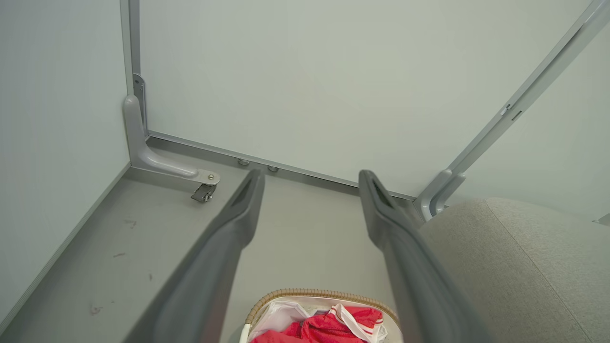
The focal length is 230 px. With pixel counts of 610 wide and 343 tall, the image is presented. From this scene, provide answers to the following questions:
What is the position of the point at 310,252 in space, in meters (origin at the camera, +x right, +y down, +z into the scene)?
(0.015, 0.244, 0.636)

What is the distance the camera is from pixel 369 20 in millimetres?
505

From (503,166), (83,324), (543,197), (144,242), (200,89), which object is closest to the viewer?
(83,324)

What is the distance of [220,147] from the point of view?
69.7 cm

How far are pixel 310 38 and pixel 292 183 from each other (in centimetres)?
46.8

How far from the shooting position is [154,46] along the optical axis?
0.51 metres

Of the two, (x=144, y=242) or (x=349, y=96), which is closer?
(x=144, y=242)

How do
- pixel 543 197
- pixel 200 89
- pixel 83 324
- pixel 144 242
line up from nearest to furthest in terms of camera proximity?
pixel 83 324 → pixel 144 242 → pixel 200 89 → pixel 543 197

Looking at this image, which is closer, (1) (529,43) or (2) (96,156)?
(2) (96,156)

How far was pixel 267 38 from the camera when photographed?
0.52 meters

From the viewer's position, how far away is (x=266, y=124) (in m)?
0.66

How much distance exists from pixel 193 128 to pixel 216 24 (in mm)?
285

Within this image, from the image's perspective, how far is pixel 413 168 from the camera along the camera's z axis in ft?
2.59

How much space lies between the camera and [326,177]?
79.7 centimetres

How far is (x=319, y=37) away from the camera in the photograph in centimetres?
52.2

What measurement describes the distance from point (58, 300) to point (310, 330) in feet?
1.47

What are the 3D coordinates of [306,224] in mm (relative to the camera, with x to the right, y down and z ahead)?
(2, 184, 704)

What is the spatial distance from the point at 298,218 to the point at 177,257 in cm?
33.6

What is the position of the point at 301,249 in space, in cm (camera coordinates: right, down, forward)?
(-1.0, 23.5, 63.3)

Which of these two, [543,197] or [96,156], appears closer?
[96,156]

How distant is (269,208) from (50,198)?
47.3 cm

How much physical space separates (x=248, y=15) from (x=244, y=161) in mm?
447

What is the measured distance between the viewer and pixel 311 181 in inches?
34.02
